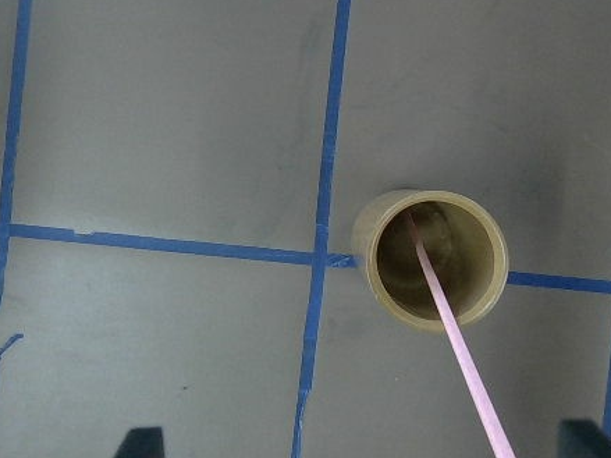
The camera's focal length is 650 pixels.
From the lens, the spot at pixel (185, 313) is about 50 cm away.
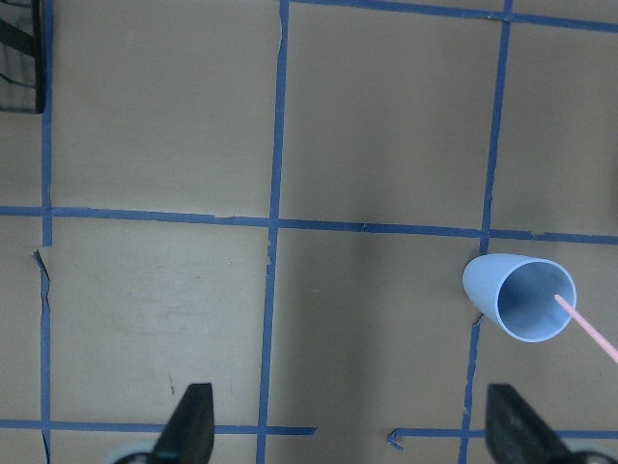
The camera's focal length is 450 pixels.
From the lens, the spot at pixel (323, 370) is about 51 cm away.
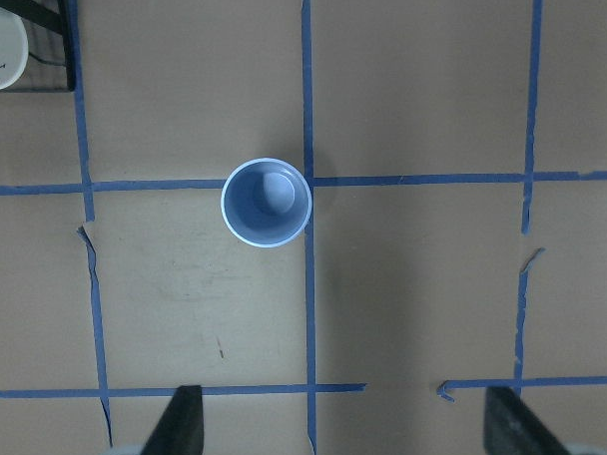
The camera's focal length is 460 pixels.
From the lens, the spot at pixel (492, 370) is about 53 cm away.
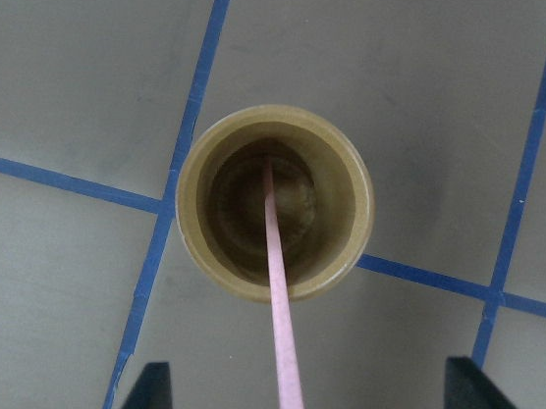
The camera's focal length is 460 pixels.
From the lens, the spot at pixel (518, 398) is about 32 cm away.
